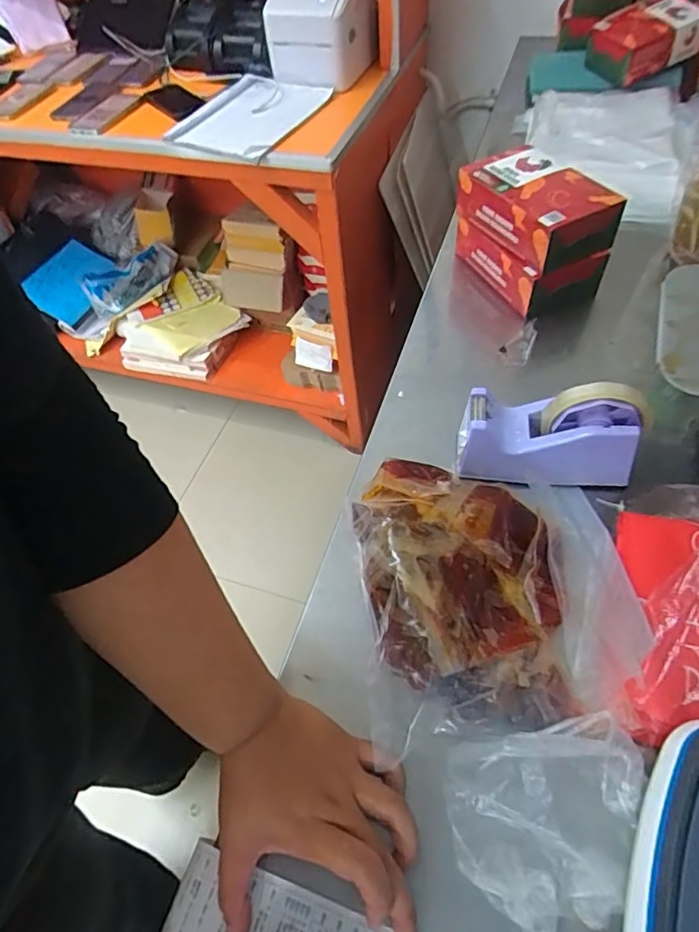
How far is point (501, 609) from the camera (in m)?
0.43
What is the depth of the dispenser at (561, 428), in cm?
51.9
